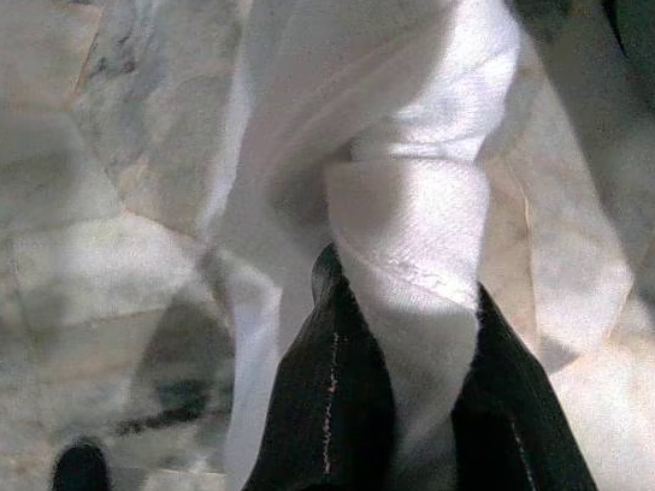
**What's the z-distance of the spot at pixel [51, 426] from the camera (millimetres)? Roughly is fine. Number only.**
642

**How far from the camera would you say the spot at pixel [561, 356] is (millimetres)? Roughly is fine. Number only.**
651

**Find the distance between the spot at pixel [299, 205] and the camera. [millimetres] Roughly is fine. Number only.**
92

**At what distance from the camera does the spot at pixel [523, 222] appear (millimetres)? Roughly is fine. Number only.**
689

